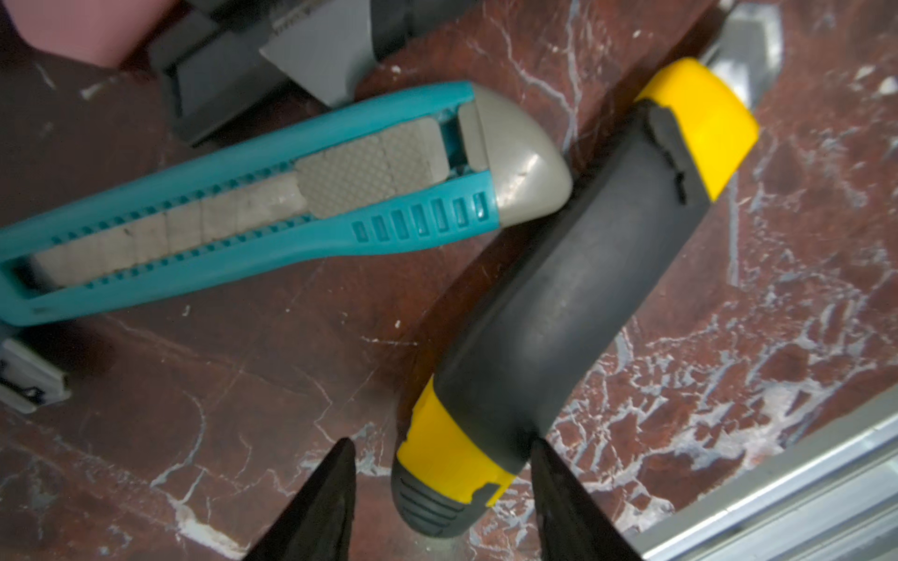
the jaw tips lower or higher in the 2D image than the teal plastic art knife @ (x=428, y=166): lower
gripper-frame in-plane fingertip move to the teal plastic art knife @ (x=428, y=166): 0.4 cm left, 7.7 cm up
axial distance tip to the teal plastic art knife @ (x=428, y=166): 1.4 cm
